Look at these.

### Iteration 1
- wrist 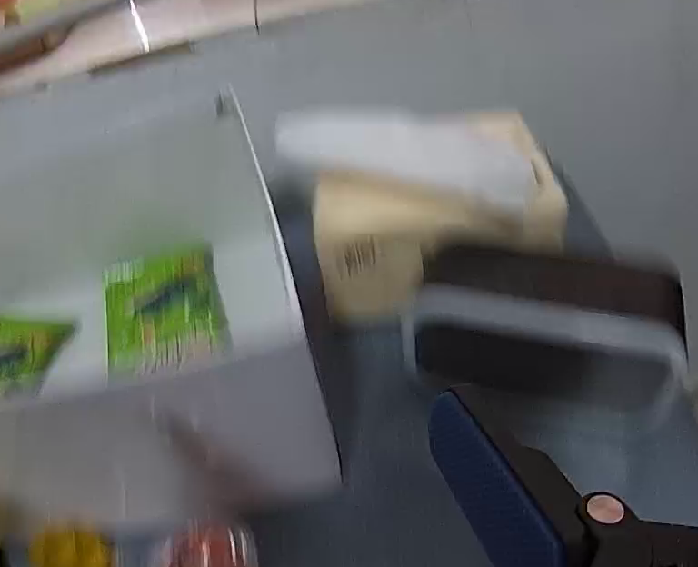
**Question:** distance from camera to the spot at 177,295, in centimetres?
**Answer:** 34.1

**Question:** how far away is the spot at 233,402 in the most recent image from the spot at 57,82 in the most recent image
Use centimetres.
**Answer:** 34.4

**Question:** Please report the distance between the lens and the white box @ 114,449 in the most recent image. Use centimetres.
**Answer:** 19.5


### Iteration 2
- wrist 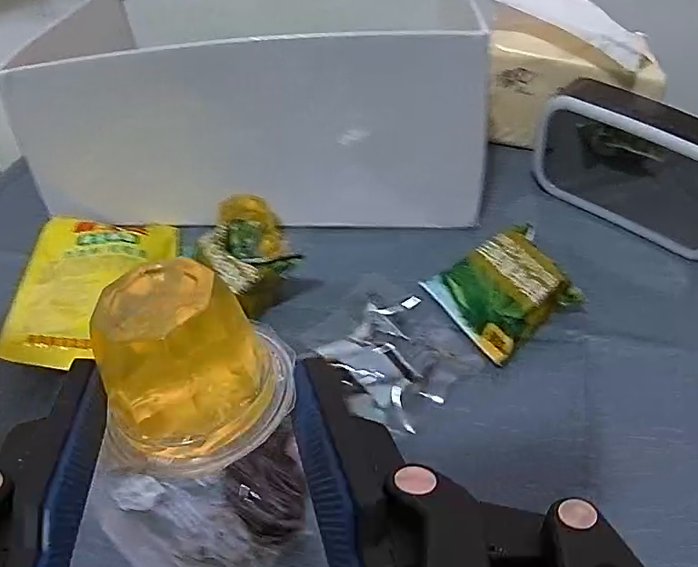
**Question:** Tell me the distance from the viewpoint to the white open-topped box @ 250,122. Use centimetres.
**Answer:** 28.8

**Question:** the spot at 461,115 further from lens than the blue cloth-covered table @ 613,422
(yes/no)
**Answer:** Yes

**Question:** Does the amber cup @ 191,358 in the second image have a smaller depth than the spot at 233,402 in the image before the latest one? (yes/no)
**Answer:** Yes

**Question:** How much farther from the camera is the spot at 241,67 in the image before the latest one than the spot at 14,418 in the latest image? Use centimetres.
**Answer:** 17.0

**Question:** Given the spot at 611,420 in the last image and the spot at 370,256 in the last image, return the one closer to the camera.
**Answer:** spot at 611,420 in the last image

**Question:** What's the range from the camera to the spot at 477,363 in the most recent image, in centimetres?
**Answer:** 26.1

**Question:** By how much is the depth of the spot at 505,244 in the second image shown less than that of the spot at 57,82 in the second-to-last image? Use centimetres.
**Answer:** 10.4

